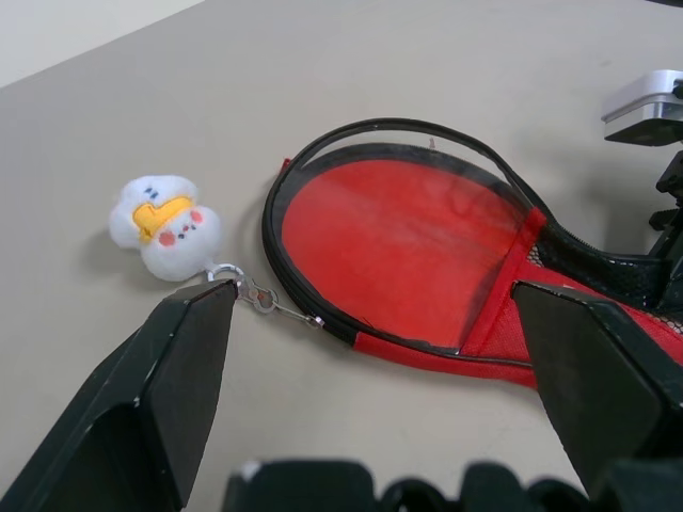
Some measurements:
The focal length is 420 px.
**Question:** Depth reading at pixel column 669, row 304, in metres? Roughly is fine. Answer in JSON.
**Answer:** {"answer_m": 0.21}

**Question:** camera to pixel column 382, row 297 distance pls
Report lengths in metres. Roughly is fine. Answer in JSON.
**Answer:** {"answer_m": 0.22}

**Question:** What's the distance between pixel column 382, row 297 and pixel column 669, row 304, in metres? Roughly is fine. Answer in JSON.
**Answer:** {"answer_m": 0.15}

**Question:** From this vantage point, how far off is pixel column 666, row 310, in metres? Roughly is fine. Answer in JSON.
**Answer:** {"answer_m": 0.21}

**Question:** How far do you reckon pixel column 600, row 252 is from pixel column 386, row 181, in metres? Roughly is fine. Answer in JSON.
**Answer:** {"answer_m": 0.13}

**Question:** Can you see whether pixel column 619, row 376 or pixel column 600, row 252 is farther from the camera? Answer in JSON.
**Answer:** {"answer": "pixel column 600, row 252"}

